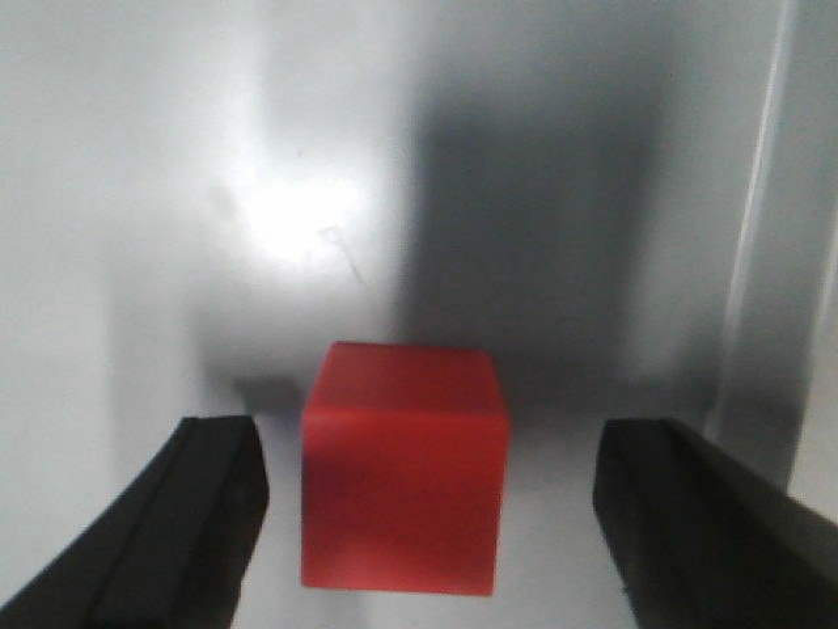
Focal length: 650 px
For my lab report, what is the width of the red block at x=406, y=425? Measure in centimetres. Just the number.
3.2
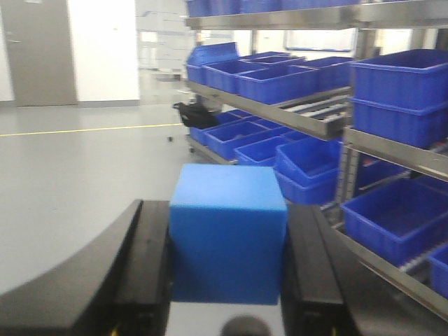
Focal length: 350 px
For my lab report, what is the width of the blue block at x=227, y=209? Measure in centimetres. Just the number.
3.1
